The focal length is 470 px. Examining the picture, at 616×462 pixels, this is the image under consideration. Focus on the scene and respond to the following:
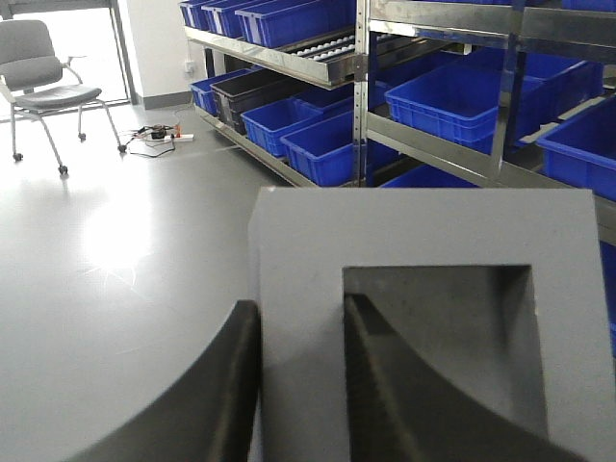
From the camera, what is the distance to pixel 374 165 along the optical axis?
6.965 ft

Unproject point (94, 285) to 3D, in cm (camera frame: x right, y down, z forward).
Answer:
(-80.9, 30.2, 191.3)

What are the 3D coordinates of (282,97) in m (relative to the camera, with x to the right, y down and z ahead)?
(-0.086, -0.673, 2.843)

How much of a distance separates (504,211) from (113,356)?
1637 millimetres

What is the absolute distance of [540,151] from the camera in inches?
52.76

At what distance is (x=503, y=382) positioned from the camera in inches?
5.16

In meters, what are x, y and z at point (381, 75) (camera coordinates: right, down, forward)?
(0.373, -0.593, 2.100)

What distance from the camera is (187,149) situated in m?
3.27

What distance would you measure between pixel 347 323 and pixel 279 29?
224.7 centimetres

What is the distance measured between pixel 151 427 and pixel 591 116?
4.758 feet

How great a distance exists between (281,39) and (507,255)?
224.6cm

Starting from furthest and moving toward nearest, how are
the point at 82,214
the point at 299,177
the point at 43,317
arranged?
the point at 82,214, the point at 299,177, the point at 43,317

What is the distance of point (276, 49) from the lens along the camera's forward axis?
7.117 ft

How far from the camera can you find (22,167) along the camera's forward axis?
310.5cm

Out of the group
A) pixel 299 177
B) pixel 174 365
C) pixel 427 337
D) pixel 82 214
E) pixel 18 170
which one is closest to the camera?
pixel 427 337

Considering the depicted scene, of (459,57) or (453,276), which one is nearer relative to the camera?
(453,276)

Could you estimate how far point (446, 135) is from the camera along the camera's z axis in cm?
152.1

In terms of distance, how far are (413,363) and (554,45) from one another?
4.110 feet

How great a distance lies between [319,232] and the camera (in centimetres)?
11.2

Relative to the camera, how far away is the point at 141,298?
71.56 inches

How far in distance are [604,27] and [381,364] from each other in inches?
46.75

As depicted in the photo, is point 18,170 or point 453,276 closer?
point 453,276

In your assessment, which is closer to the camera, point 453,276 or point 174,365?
point 453,276
